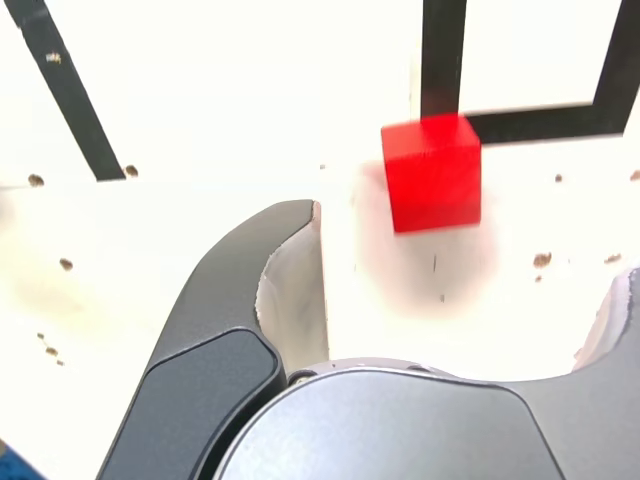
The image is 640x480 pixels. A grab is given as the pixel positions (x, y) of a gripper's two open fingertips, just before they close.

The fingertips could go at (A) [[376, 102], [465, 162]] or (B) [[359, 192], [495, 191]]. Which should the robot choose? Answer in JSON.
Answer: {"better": "B", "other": "finger_hits_object"}

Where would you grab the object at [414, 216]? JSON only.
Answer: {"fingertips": [[364, 175], [490, 153]]}

